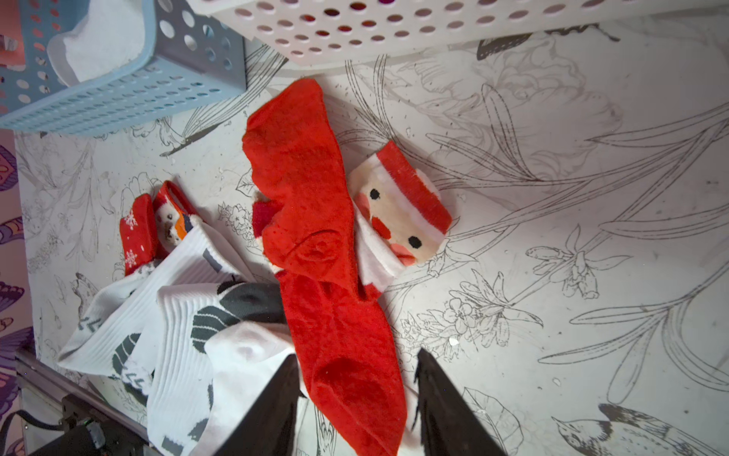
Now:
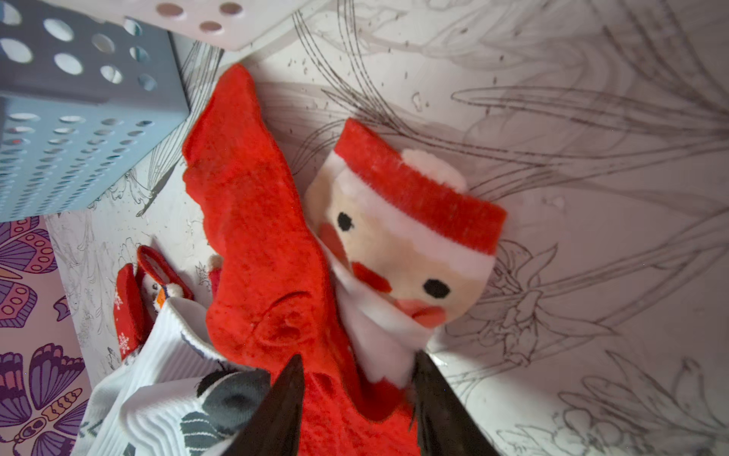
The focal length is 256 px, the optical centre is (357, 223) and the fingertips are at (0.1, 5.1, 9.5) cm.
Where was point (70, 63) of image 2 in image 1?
[190, 42]
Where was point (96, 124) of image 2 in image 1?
[186, 83]
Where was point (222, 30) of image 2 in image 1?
[302, 55]
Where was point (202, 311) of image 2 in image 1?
[222, 238]
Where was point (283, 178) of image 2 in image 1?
[337, 160]
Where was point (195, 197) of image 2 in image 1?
[250, 155]
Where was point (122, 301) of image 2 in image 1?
[137, 223]
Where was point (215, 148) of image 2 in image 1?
[279, 126]
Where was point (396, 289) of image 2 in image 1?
[393, 238]
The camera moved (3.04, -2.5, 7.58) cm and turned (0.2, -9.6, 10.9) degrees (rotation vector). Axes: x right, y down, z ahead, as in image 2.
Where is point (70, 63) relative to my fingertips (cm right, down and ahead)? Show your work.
In image 1: (190, 42)
Lens distortion: small
Corrected for the turn = (190, 42) rotated by (-0.2, 9.6, -10.9) degrees = (219, 88)
Shift in x = 219 - 70 = 149 px
Pixels from centre = 219 - 357 = -138 px
Depth = (focal length * move right - pixels from centre * move ahead) / shift = (256 * 3.04 - (-138) * 7.58) / 149 = (778.24 - (-1046.04)) / 149 = 1824.28 / 149 = 12.2 cm
Right of the camera ~ -13.8 cm
Down from the camera ~ -7.1 cm
Offset = (right, down, depth) - fingertips = (-13.8, -7.1, 12.2) - (0.1, 5.1, 9.5) = (-13.9, -12.2, 2.7) cm
Between the fingers? no
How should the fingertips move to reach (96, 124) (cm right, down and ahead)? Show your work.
In image 1: (186, 83)
Lens distortion: small
Corrected for the turn = (186, 83) rotated by (-0.2, 9.6, -10.9) degrees = (222, 125)
Shift in x = 222 - 96 = 126 px
Pixels from centre = 222 - 357 = -135 px
Depth = (focal length * move right - pixels from centre * move ahead) / shift = (256 * 3.04 - (-135) * 7.58) / 126 = (778.24 - (-1023.3)) / 126 = 1801.54 / 126 = 14.3 cm
Right of the camera ~ -14.6 cm
Down from the camera ~ -5.1 cm
Offset = (right, down, depth) - fingertips = (-14.6, -5.1, 14.3) - (0.1, 5.1, 9.5) = (-14.7, -10.2, 4.8) cm
Between the fingers? no
